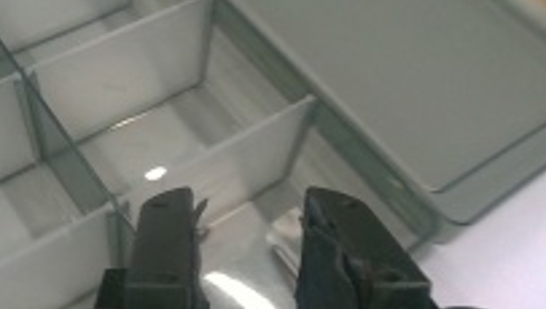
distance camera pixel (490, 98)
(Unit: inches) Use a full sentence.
Measured from the camera, pixel (490, 98) is 9.2 inches away.
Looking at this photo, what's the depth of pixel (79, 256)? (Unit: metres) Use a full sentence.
The depth of pixel (79, 256) is 0.142 metres.
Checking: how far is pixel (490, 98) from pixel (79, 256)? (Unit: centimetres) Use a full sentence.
The actual distance between pixel (490, 98) and pixel (79, 256) is close to 16.5 centimetres.
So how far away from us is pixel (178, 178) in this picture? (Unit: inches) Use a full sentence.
Pixel (178, 178) is at a depth of 5.8 inches.
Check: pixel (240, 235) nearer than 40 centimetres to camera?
Yes.
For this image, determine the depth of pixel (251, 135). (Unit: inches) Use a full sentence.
From where the picture was taken, pixel (251, 135) is about 6.2 inches away.
